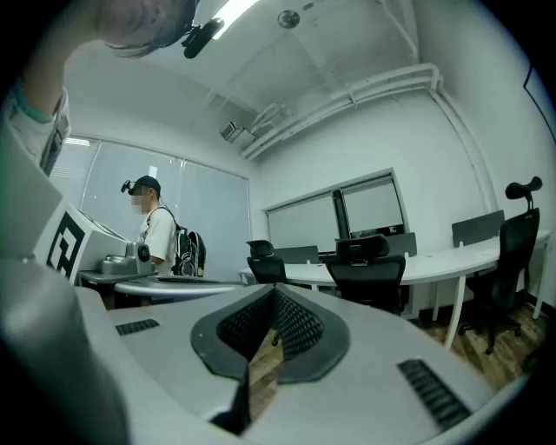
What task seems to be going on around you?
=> Unclear, perhaps setting up or testing equipment.
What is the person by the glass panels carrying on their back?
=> There is a backpack on the person's back.
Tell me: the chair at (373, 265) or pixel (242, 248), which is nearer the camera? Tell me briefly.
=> the chair at (373, 265)
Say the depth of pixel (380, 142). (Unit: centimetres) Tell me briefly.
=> Roughly 121 cm.
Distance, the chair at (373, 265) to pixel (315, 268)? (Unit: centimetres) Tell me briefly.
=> About 87 cm, straight-line.
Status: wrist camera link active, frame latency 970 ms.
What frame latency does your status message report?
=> The reported frame latency is 970 ms.
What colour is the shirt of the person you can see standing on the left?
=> The person's shirt is white.
